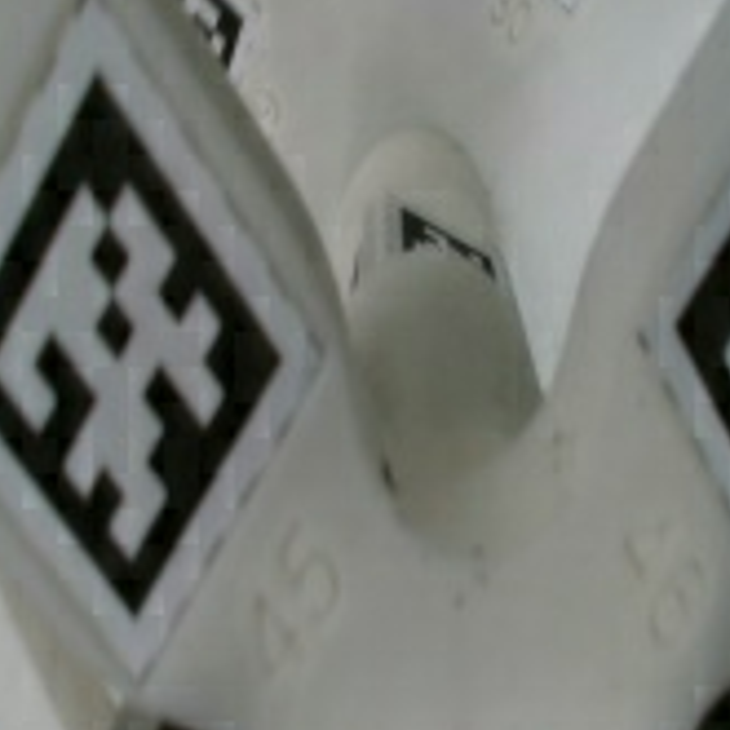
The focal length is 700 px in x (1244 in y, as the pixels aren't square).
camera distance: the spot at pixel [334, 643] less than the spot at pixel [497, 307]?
yes
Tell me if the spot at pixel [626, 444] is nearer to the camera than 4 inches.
yes
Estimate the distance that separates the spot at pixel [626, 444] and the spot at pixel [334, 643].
1.2 inches
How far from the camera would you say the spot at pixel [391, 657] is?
2.7 inches
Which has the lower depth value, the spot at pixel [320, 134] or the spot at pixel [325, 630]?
the spot at pixel [325, 630]
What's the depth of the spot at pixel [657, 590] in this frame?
2.7 inches
